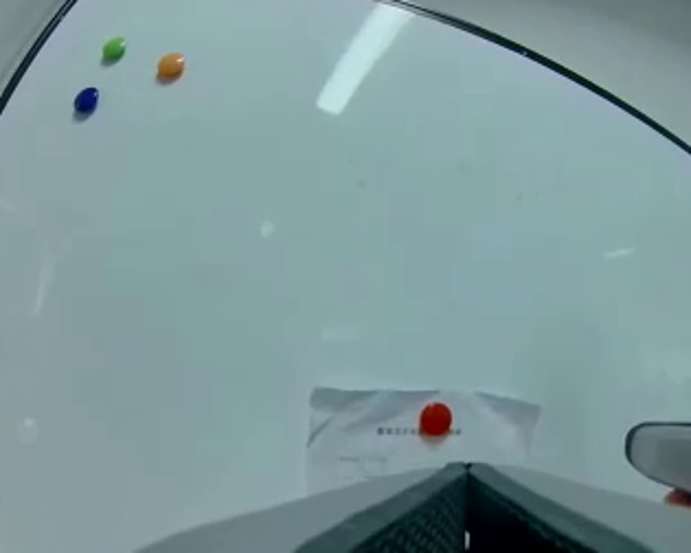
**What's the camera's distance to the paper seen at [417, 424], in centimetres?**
26.4 cm.

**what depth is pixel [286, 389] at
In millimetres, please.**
That's 267 mm.

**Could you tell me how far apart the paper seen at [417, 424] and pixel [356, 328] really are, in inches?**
roughly 3.9 in

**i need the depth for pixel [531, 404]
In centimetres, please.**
The camera is 26.6 cm from pixel [531, 404].

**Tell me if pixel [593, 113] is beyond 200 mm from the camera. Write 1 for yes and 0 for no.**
1

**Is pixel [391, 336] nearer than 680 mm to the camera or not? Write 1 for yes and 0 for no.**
1

